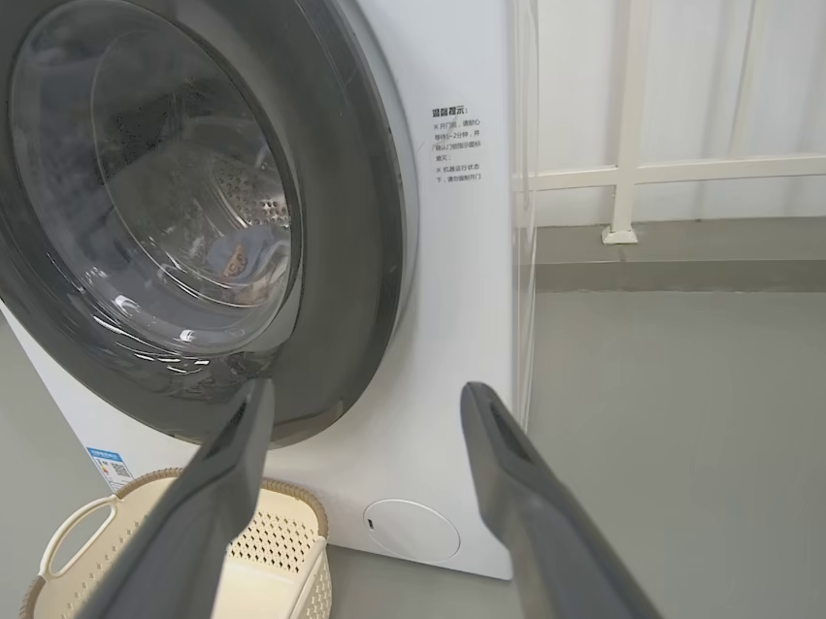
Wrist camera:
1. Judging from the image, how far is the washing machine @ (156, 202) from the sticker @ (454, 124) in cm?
34.9cm
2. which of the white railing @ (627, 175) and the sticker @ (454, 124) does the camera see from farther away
The white railing
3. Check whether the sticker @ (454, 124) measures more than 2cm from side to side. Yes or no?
Yes
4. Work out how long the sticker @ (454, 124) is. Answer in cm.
4.5cm
